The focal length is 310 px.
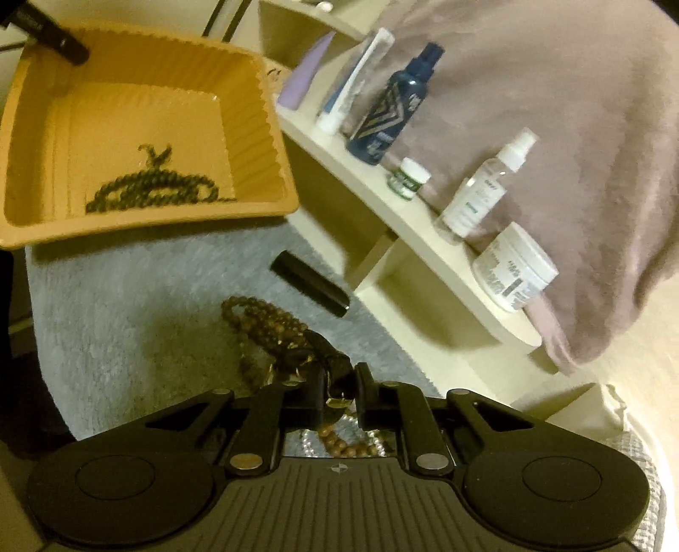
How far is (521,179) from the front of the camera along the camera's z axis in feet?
0.814

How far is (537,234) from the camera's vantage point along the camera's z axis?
0.255 m

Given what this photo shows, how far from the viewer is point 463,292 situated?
0.239m

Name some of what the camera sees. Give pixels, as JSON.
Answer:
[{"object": "black-strapped watch", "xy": [327, 365]}]

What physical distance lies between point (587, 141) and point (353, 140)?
241mm

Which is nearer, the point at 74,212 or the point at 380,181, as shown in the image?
the point at 74,212

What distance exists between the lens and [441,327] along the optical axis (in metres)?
0.362

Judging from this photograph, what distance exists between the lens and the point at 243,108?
0.285m

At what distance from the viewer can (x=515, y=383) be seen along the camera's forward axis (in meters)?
0.322

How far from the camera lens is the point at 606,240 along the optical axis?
0.211 metres

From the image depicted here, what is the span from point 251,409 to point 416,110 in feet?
1.035

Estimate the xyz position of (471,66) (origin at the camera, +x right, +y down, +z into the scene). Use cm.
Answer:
(13.7, -23.2, 23.8)

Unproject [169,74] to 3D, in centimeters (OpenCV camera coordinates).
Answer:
(-17.5, -22.7, 23.2)

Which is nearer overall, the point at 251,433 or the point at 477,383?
the point at 251,433

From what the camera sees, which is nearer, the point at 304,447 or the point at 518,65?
the point at 304,447

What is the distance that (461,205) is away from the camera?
0.257 m

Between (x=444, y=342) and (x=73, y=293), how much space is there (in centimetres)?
37.0

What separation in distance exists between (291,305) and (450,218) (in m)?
0.160
